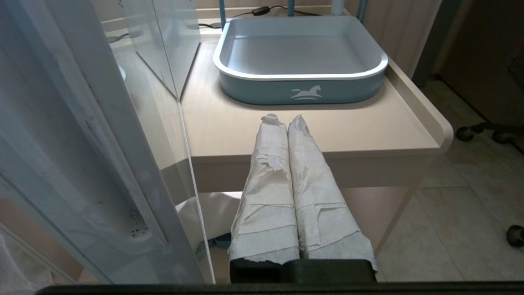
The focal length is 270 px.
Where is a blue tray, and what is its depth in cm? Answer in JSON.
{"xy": [301, 61], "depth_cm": 63.8}
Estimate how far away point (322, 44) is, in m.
0.70
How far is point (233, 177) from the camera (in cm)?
44.9
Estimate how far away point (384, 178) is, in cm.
46.9
